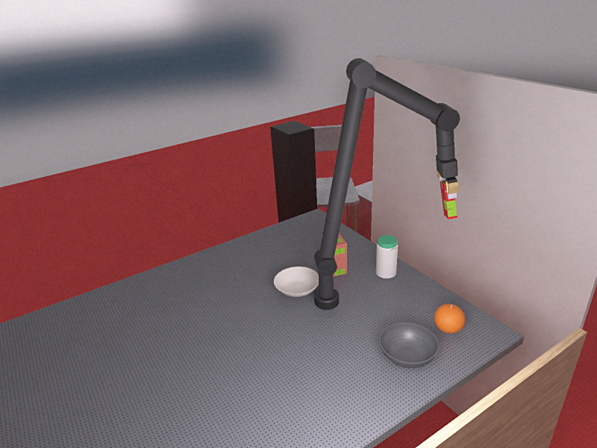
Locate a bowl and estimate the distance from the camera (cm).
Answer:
(408, 344), 125.5 cm

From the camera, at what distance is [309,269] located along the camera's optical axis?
1.533m

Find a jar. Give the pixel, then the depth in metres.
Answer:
(386, 256), 1.476 metres

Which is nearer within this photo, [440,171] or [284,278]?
[440,171]

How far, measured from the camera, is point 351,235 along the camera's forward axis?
1.776 metres

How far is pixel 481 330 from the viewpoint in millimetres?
1294

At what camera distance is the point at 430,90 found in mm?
1673

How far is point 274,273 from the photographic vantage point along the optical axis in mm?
1585

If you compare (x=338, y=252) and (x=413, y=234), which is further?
(x=413, y=234)

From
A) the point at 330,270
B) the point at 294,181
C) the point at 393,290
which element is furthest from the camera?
the point at 294,181

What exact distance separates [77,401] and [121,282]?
499mm

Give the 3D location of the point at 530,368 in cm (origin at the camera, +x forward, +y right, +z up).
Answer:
(102.8, 51.7, -32.1)

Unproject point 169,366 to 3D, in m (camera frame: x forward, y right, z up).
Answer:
(1.241, -0.347, -0.381)

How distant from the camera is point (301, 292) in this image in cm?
148.1

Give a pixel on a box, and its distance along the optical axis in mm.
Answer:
[448,203], 1292 mm

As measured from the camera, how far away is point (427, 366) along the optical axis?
1.192 m

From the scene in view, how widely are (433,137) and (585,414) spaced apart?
1.472 meters

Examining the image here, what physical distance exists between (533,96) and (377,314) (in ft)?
2.589

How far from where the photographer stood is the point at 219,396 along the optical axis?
114.5cm

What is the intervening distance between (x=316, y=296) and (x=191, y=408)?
0.484m
